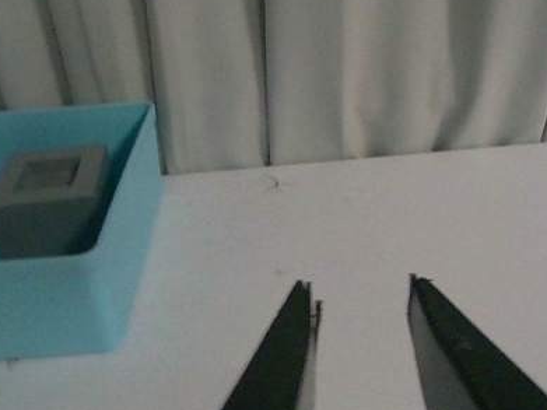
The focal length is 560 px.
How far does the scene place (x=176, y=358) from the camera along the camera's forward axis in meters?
0.433

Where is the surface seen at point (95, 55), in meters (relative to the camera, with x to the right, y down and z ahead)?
(-0.172, -0.145, 0.535)

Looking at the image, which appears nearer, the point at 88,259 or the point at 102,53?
the point at 88,259

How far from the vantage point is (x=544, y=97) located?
599mm

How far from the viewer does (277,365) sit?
7.7 cm

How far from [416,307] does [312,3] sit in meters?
0.468

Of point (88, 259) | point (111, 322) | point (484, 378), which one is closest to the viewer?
point (484, 378)

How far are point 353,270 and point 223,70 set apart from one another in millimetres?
241

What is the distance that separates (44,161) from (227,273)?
19.5cm

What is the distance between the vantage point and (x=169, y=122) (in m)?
0.587

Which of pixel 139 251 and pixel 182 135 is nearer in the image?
pixel 139 251

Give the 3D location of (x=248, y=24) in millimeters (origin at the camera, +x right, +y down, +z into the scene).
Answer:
(-25, -179, 542)

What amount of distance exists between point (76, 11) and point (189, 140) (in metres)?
0.174

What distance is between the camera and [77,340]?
16.81 inches

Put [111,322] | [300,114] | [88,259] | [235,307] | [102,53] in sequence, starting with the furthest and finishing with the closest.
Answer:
1. [300,114]
2. [102,53]
3. [235,307]
4. [111,322]
5. [88,259]

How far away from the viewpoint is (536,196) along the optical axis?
564 millimetres

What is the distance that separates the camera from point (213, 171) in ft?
2.099

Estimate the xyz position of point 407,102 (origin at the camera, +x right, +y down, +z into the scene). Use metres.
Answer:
(0.147, -0.112, 0.601)

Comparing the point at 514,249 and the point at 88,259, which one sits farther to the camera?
the point at 514,249

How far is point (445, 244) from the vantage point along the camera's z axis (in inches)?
20.30

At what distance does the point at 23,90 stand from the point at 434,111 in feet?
1.432

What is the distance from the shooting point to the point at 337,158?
64.0 centimetres

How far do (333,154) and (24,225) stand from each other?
0.330 m
